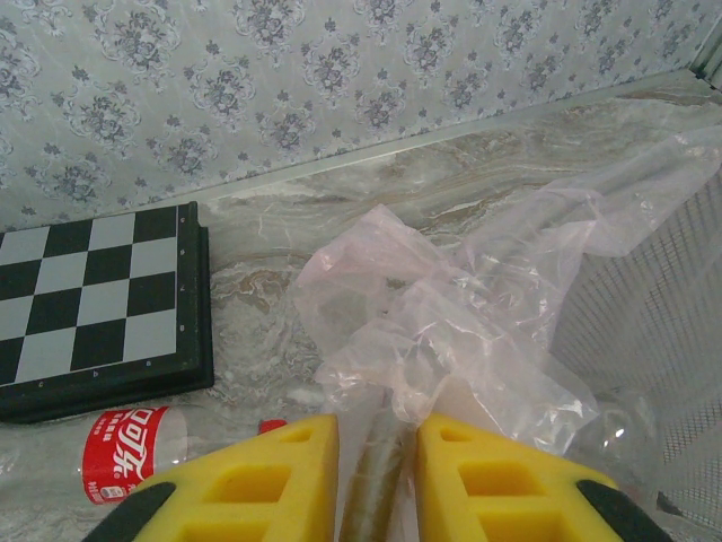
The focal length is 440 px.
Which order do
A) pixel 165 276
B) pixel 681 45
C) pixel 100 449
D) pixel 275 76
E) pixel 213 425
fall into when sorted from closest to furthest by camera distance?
pixel 100 449, pixel 213 425, pixel 165 276, pixel 275 76, pixel 681 45

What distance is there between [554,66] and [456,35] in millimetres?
175

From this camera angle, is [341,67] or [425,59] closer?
[341,67]

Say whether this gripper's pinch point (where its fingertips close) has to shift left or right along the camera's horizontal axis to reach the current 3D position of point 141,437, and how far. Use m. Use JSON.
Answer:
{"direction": "left", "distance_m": 0.150}

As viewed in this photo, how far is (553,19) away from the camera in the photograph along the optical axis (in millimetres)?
526

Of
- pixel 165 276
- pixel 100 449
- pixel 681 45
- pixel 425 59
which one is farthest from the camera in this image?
pixel 681 45

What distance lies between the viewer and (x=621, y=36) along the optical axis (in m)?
0.59

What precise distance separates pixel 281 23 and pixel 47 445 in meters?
0.41

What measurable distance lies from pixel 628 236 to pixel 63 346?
15.63 inches

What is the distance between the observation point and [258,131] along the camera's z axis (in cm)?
49.6

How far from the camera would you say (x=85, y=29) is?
36.1 cm

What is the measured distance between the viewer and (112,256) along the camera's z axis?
40.0 centimetres

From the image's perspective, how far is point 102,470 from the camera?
28.2 centimetres

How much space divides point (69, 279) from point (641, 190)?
0.43 metres

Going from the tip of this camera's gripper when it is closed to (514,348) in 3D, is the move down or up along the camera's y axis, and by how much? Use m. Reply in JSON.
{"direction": "up", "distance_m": 0.019}

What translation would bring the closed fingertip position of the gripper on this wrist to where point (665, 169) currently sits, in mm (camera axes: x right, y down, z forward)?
(76, -61, 21)

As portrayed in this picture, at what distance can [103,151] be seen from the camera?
44.6 cm

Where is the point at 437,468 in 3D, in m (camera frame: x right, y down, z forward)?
(0.011, 0.030, 0.067)

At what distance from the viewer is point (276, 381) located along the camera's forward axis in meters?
0.38

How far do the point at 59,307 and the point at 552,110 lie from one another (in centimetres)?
61.4

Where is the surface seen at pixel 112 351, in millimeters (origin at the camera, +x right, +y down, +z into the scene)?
(-202, 63, 348)

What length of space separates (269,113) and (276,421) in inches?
12.96

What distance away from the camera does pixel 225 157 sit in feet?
1.66

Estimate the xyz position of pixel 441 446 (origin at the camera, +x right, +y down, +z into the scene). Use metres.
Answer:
(0.012, 0.029, 0.073)

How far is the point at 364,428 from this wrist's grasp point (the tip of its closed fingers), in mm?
8

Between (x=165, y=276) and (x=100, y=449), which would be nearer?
(x=100, y=449)

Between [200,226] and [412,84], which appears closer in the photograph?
[200,226]
